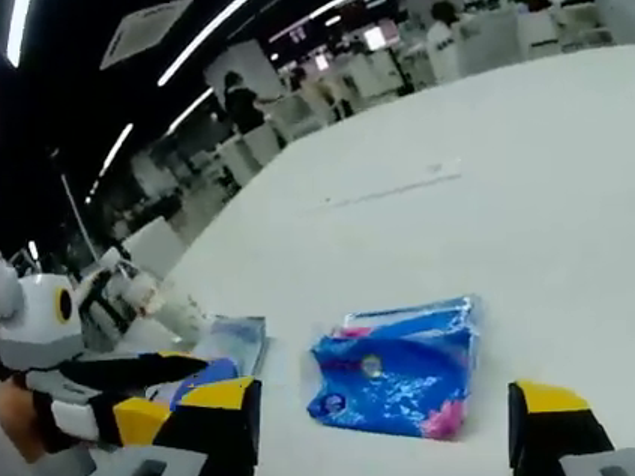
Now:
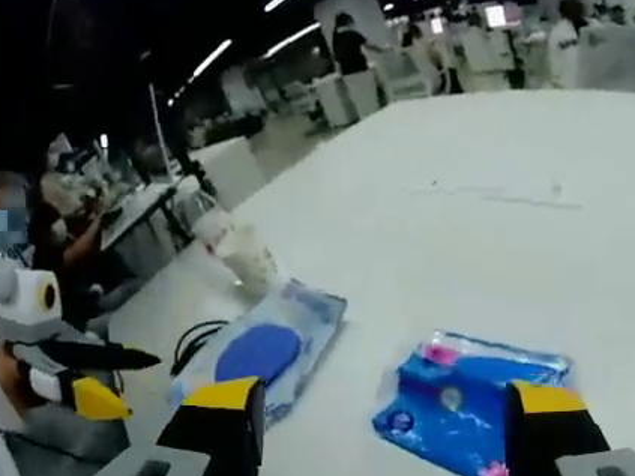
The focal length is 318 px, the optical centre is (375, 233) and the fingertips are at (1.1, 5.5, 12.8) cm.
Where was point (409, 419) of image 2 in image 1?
[340, 400]
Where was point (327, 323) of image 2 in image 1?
[253, 343]
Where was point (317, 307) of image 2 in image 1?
[241, 331]
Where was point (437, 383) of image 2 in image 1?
[352, 355]
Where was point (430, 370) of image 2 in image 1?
[341, 344]
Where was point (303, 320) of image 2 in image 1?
[233, 347]
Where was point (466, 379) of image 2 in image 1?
[376, 342]
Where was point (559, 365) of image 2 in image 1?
[464, 305]
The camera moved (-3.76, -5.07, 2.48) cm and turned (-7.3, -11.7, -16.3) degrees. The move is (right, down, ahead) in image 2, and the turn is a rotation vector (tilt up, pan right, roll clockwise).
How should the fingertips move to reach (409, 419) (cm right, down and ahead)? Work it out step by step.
In image 1: (340, 400)
Lens distortion: too large to triangulate
Estimated depth ≈ 21.3 cm
Right of the camera ≈ 2.5 cm
Down from the camera ≈ 14.3 cm
Offset = (right, down, depth) - fingertips = (2.5, 14.3, 21.3) - (1.1, 5.5, 12.8) = (1.4, 8.8, 8.5) cm
Would the fingertips close on that exact spot? no
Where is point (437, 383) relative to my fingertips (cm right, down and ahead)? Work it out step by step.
In image 1: (352, 355)
Lens distortion: too large to triangulate
Estimated depth ≈ 21.7 cm
Right of the camera ≈ 4.6 cm
Down from the camera ≈ 11.3 cm
Offset = (right, down, depth) - fingertips = (4.6, 11.3, 21.7) - (1.1, 5.5, 12.8) = (3.5, 5.8, 8.9) cm
Would the fingertips close on that exact spot? no
